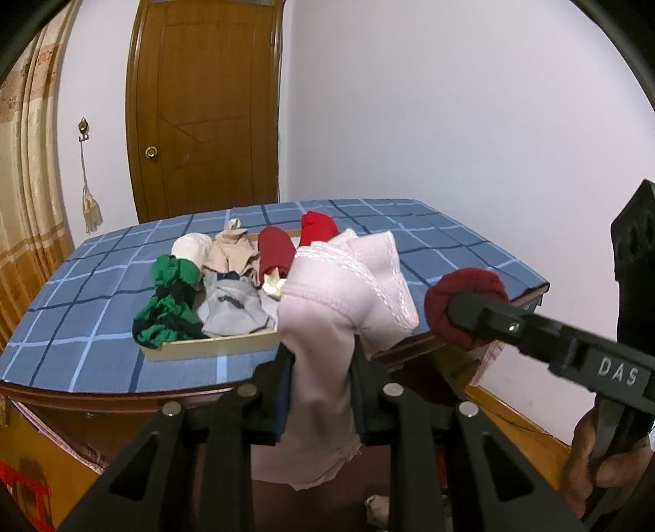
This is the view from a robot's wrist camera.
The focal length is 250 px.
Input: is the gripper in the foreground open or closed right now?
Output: It's partly closed, with its jaws around a pale pink cloth item.
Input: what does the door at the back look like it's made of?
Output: It looks like it's made of wood.
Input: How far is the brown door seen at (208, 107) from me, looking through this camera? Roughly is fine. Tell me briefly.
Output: Around 101 cm.
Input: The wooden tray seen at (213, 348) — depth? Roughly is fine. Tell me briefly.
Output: Approximately 24 cm.
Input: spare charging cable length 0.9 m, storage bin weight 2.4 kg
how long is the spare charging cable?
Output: The spare charging cable is 0.9 m long.
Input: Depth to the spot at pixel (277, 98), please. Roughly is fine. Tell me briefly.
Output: Roughly 122 cm from the viewpoint.
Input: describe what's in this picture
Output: A black gripper holds a pale pink cloth item in front of a table with a blue checked cover and a shallow box of mixed clothing, while a second gripper on the right holds a dark red bundle, with a brown door and a curtain behind.
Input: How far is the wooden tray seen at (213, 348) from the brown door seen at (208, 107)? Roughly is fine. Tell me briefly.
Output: Best guess: 136 cm.
